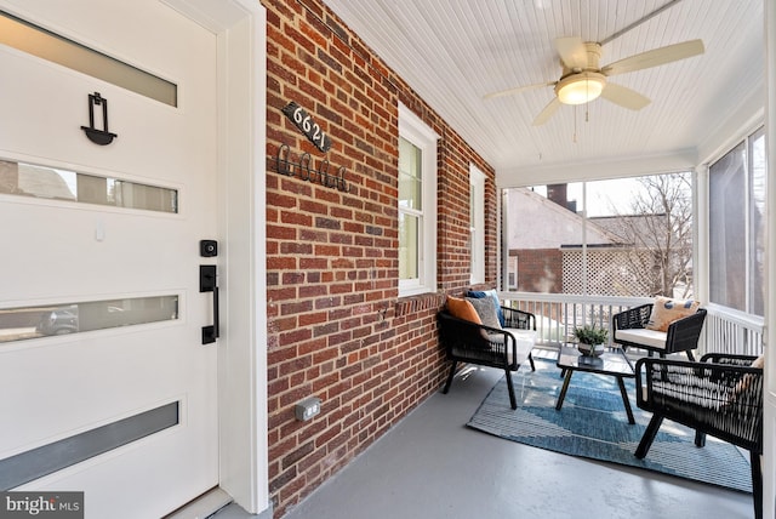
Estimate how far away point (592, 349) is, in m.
2.81
